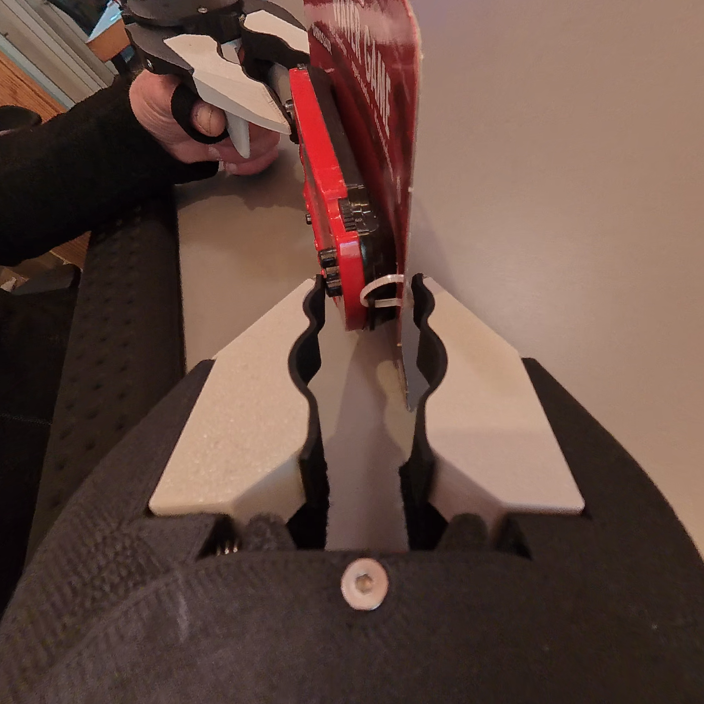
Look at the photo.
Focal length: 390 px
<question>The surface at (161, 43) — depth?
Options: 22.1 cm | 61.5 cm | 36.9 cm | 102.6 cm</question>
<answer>22.1 cm</answer>
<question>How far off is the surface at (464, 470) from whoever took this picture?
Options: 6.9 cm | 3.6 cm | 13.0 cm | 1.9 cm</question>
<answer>6.9 cm</answer>
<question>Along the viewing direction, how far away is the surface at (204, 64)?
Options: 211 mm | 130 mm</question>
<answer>211 mm</answer>
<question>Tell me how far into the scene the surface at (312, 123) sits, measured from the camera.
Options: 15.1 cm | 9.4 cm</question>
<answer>15.1 cm</answer>
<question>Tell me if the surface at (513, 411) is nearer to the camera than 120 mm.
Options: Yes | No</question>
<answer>Yes</answer>
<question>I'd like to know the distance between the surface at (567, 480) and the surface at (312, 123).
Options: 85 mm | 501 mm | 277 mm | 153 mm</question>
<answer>153 mm</answer>
